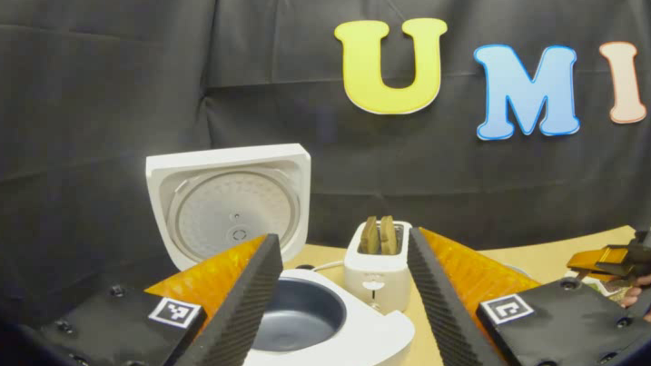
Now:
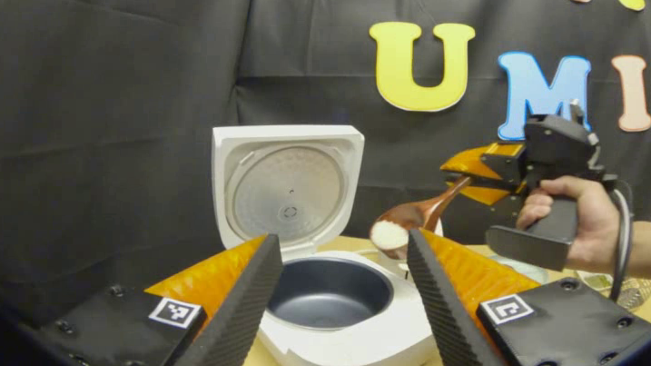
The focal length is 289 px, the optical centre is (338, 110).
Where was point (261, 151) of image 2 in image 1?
[195, 179]
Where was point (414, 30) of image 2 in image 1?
[381, 28]
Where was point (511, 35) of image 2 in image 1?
[488, 27]
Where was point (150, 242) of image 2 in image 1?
[132, 258]
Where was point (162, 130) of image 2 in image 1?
[131, 148]
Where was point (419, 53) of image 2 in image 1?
[387, 52]
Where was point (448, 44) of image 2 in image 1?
[419, 40]
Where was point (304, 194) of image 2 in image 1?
[251, 217]
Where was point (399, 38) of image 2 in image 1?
[366, 38]
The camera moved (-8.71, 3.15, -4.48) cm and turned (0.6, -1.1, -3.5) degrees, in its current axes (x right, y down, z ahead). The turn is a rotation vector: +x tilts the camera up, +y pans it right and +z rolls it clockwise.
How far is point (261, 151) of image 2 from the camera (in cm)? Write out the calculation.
Match in image 1: (195, 179)
Lens distortion: too large to triangulate
Estimated depth ≈ 40.6 cm
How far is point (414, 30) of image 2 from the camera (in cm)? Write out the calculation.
Match in image 1: (381, 28)
Lens distortion: too large to triangulate
Estimated depth ≈ 93.2 cm
